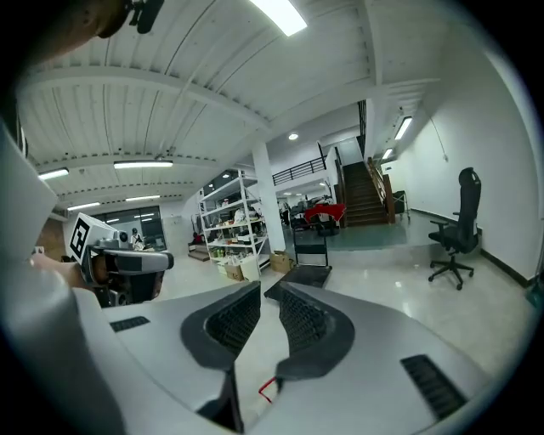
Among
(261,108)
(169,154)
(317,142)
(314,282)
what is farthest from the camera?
(317,142)

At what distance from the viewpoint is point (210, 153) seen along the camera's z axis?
113.23 inches

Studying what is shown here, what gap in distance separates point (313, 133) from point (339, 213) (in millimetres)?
6306

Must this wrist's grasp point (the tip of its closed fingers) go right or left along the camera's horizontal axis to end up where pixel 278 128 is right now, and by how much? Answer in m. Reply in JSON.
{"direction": "right", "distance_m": 0.185}

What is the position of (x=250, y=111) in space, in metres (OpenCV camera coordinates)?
(-0.311, -1.813, 1.756)

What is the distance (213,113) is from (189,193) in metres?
4.331

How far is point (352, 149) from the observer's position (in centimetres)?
694.2

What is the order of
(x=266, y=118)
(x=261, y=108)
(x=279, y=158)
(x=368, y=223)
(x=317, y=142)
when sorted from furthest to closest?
(x=279, y=158), (x=317, y=142), (x=368, y=223), (x=266, y=118), (x=261, y=108)

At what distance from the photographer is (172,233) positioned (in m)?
5.090

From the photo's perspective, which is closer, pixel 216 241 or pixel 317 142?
pixel 216 241

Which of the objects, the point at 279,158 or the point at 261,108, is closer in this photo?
the point at 261,108

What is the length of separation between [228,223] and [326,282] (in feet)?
7.269

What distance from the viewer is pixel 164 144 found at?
6.362 ft

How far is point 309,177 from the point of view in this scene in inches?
304.75

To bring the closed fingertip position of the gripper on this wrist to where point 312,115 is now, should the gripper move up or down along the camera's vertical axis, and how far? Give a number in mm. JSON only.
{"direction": "up", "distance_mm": 1826}

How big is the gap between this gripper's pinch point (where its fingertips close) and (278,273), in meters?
2.367

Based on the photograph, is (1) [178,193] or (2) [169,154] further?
(1) [178,193]

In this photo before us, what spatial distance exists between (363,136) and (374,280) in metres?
6.326

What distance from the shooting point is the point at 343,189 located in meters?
4.729

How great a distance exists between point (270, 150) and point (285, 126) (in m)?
6.639

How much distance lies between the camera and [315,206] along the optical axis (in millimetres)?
3137

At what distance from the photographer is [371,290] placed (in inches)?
45.36

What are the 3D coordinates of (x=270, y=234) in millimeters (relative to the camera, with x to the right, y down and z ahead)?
(33, 291, 2552)

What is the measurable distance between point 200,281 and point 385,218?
15.882 ft

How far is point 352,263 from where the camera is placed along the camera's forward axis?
1.818m

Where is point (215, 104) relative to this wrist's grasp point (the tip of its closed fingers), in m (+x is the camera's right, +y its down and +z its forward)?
(-0.708, -1.600, 1.195)

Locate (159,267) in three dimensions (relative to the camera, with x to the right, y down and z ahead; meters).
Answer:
(-0.155, 0.066, 0.143)
